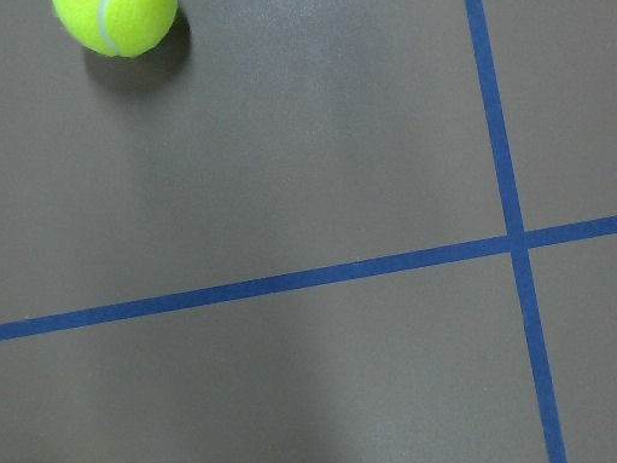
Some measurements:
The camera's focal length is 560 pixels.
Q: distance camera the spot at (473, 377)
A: I'd estimate 33.1 centimeters.
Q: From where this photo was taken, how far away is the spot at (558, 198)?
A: The camera is 33.4 centimeters from the spot at (558, 198).
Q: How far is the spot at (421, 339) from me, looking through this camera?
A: About 33.4 centimeters.
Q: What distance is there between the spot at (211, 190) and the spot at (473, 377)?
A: Roughly 19.4 centimeters in a straight line.
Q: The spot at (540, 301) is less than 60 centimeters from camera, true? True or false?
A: true
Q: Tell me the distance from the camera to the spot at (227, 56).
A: Somewhere near 34.5 centimeters.
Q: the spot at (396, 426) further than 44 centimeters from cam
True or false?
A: false
